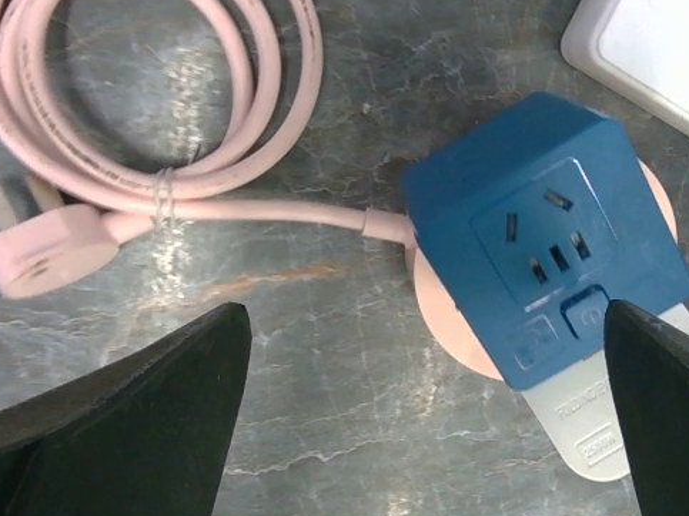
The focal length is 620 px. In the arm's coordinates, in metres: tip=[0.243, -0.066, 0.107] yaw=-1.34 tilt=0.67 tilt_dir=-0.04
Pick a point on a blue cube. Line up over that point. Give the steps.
Blue cube: at (545, 240)
Spot straight below the gripper: (375, 231)
Gap right in the image ≈ 0.035 m
Gap up in the image ≈ 0.014 m
Image right, in the arm's axes = (cos(yaw), sin(yaw)) = (cos(-1.34), sin(-1.34)) = (0.229, -0.973)
Image up, in the arm's axes = (-sin(yaw), cos(yaw)) = (0.973, 0.229)
Move = gap right × image right + gap up × image up = 0.035 × (0.229, -0.973) + 0.014 × (0.973, 0.229) = (0.022, -0.031) m
Target = tip + move = (0.243, -0.066) + (0.022, -0.031) = (0.265, -0.097) m
Length of the move = √(0.022² + (-0.031)²) = 0.038 m
Lined up already (within 0.02 m)? 0.038 ≥ 0.02, so no
